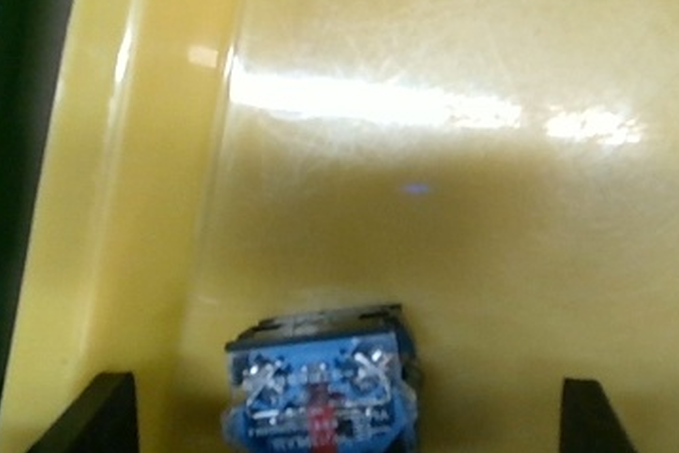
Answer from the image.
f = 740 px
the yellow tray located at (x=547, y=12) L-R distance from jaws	Right by 4 cm.
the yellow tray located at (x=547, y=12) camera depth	16 cm.
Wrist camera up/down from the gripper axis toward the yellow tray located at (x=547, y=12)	Up.
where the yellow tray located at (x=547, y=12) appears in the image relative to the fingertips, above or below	Above.
